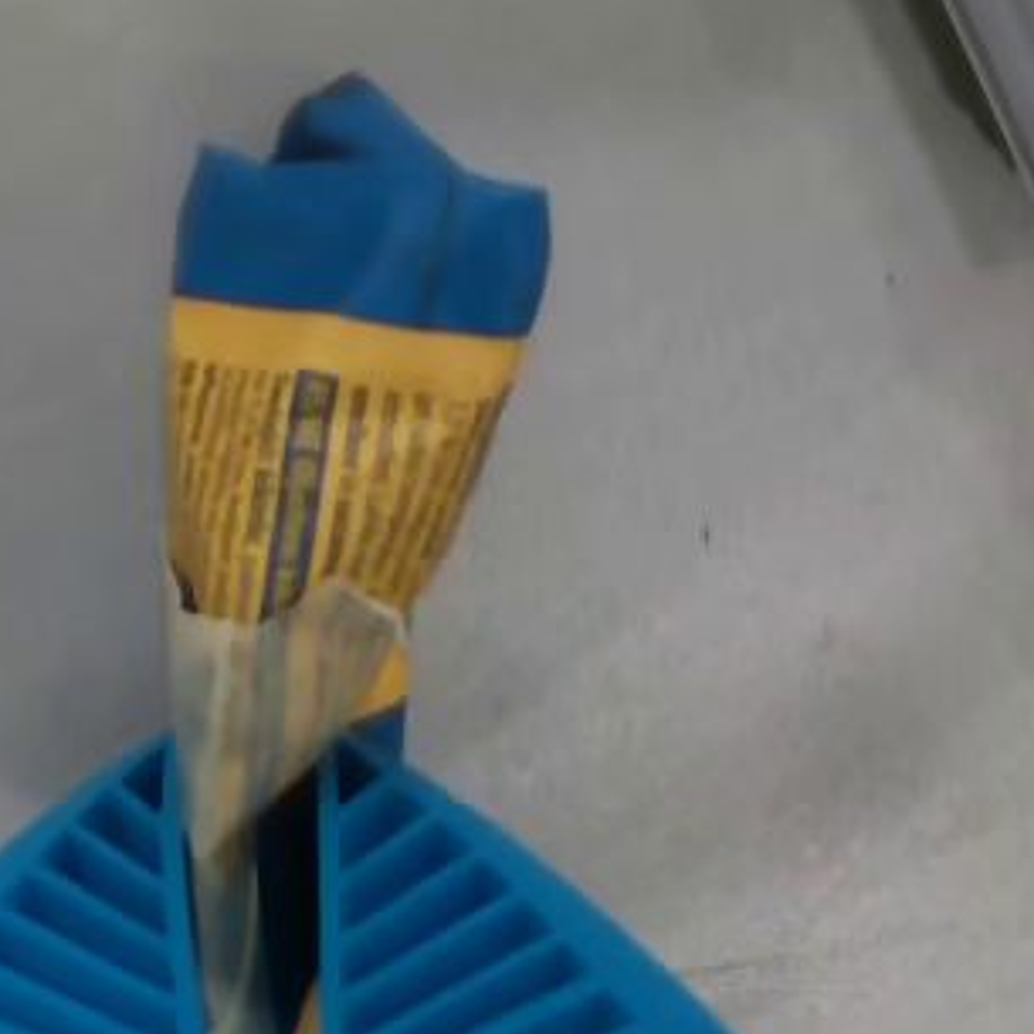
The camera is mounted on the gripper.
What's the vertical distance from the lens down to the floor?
~0.196 meters
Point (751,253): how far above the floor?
~0.000 meters
